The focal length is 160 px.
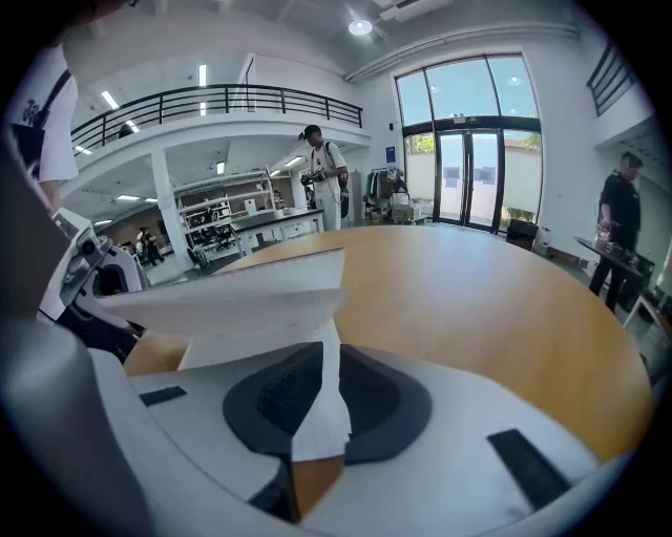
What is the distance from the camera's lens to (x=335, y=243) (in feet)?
1.715

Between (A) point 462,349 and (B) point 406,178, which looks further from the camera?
(B) point 406,178

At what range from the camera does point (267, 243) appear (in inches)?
138.35

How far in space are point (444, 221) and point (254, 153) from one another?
6.102 metres

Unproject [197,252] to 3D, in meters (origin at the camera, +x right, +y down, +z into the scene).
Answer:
(-2.467, -0.264, 2.449)

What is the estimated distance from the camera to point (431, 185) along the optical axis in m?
3.702

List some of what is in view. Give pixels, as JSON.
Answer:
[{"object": "hall", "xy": [326, 172]}]

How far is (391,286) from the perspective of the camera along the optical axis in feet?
0.922

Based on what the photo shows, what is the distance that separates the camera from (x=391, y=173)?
391.0cm

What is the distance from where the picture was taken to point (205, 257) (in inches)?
97.98

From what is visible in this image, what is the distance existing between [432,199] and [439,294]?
489.9 centimetres

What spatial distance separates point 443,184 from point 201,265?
5.917 metres

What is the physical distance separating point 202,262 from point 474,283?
11.177 feet

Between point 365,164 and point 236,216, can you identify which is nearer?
point 236,216

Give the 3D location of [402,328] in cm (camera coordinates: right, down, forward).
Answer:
(9.8, 8.5, 19.5)

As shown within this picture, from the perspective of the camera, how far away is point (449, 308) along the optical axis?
0.208 meters

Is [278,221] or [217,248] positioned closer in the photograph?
[278,221]

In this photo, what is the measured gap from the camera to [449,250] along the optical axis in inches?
15.06
